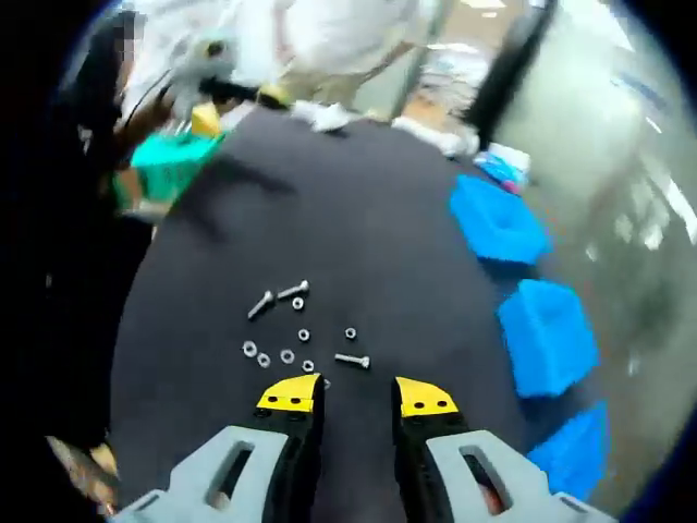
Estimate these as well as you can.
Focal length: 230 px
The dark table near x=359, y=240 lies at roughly 9.0 in from the camera.
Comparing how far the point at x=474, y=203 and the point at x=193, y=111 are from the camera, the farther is the point at x=474, y=203.
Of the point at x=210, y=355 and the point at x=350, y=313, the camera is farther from the point at x=350, y=313.
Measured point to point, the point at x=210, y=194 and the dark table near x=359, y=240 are 7.0 in apart.
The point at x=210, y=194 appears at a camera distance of 8.2 in.
